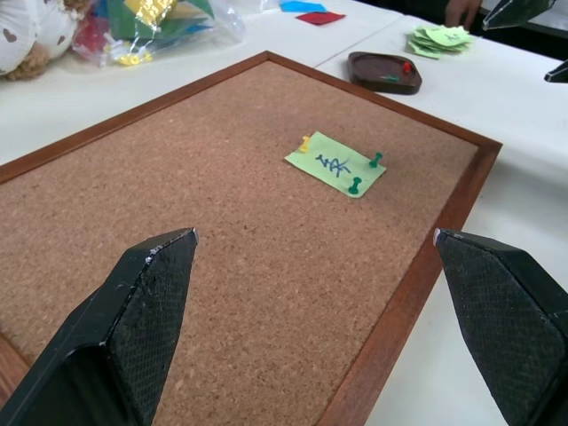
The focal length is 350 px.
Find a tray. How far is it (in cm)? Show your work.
Position in the image: (384, 73)
Edge pixels: (346, 69), (420, 77)
Span in pixels = √((420 − 346)² + (77 − 69)²) = 74 px
Real span ≈ 9.4 cm
Depth = focal length × real span ÷ span in pixels = 350 × 9.4 ÷ 74 = 44.5 cm
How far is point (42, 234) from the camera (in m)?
0.22
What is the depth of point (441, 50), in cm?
54.0
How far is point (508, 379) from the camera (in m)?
0.07
